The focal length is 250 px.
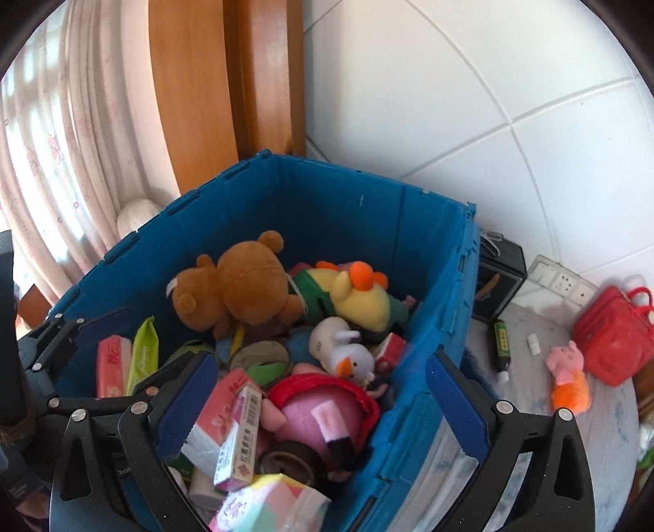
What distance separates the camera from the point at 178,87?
389mm

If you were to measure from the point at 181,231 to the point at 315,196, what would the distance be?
0.821ft

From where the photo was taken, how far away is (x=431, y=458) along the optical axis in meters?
0.334

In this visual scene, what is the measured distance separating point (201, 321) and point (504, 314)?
2.255 feet

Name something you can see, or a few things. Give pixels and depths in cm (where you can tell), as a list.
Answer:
- red hood (310, 382)
- black box (500, 282): 42.7 cm
- pale tabletop (527, 388)
- red handbag (613, 335)
- green marker (501, 348): 42.6 cm
- small pink pig plush (568, 376)

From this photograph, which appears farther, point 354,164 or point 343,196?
point 354,164

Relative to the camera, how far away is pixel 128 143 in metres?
0.817

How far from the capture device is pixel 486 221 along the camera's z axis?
1.554ft

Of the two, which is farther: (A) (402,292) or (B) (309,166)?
(A) (402,292)

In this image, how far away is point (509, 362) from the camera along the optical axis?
0.408 metres

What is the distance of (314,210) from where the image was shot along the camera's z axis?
18.74 inches

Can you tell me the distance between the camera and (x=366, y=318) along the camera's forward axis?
34.0cm

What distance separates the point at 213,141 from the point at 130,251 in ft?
1.154

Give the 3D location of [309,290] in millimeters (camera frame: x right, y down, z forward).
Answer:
(-19, 15, 374)

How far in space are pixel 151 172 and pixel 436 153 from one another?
126.1 centimetres

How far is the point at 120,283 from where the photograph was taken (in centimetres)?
26.3

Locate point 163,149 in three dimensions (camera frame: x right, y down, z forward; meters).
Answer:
(-0.690, -0.569, 0.825)

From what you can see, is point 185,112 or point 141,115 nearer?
point 185,112
